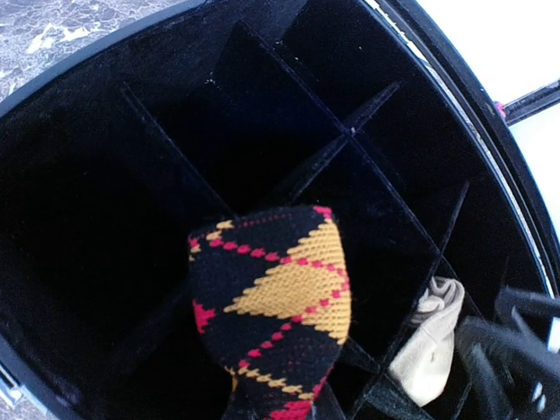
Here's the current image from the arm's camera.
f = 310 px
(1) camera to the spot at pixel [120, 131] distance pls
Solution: Around 11.8 centimetres.
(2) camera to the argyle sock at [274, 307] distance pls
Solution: Around 6.7 centimetres.
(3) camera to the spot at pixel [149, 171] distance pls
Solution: Around 12.4 centimetres.
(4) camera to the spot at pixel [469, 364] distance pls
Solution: Around 12.4 centimetres.
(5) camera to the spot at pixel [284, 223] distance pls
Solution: Around 7.2 centimetres.
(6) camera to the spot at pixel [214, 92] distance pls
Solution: Around 17.8 centimetres.
